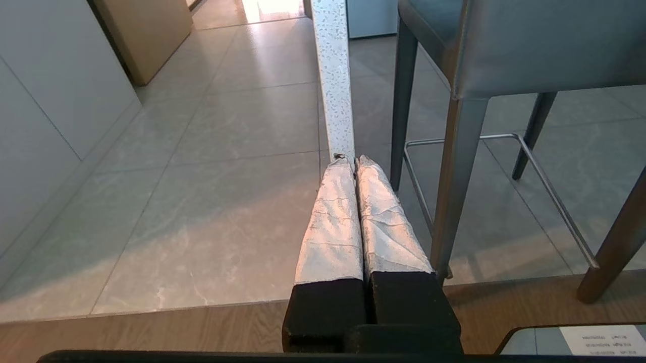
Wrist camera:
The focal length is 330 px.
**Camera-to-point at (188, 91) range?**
Approximately 1.79 m

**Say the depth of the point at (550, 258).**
Approximately 0.84 m

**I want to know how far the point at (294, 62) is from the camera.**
Approximately 1.93 m

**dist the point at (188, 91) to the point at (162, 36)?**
Approximately 0.67 m

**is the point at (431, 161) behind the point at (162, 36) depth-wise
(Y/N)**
N

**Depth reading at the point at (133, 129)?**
Approximately 1.54 m

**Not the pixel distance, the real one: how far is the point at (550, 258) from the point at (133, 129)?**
Approximately 1.72 m

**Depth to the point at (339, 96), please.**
Approximately 0.46 m

